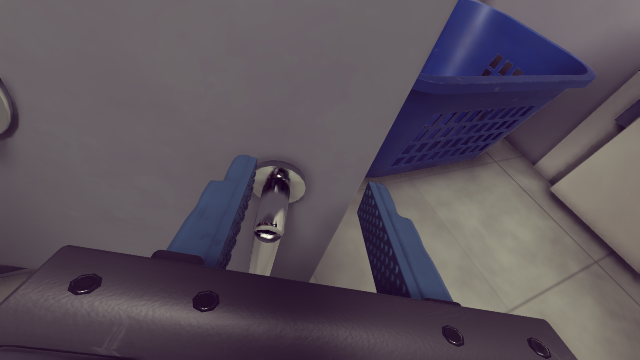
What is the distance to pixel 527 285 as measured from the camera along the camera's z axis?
55.2cm

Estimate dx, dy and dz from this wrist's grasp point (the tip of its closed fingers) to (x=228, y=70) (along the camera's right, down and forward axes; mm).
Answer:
(-42, -59, -1)

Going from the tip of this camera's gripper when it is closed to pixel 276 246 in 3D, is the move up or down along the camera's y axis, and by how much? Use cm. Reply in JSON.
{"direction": "down", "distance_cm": 3.8}

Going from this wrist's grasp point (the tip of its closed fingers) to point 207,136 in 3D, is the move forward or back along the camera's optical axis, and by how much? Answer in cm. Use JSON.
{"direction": "forward", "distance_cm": 3.3}

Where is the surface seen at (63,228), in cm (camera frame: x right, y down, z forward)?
(-23.9, 4.5, 27.7)

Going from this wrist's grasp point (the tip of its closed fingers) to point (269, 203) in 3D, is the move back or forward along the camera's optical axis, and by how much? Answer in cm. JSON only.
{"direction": "forward", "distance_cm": 3.3}

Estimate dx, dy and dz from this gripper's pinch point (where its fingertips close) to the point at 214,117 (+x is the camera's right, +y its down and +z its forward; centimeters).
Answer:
(-5.7, -4.0, 2.2)

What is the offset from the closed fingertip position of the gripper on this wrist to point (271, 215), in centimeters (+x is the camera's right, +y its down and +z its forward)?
(-2.4, 1.8, 2.7)

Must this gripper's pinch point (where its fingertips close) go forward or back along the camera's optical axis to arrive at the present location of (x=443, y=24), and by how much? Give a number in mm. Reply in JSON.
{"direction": "back", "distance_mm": 22}

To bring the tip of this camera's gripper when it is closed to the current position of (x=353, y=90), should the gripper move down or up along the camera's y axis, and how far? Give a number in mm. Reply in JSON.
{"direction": "up", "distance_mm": 50}

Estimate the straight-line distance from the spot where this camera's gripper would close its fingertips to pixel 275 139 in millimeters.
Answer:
48

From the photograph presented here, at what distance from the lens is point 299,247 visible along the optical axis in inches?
11.02

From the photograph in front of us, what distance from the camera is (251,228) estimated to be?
260 millimetres

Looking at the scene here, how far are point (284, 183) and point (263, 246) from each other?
4.4 centimetres

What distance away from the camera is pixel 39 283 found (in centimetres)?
5.0

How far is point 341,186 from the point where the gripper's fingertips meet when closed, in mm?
64

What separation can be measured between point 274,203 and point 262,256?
0.115 feet

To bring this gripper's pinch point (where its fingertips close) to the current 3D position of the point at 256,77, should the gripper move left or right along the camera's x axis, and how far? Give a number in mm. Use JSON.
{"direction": "left", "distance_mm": 28}

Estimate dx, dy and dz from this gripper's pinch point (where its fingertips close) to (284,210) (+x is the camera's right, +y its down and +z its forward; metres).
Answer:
(-0.017, 0.016, 0.036)
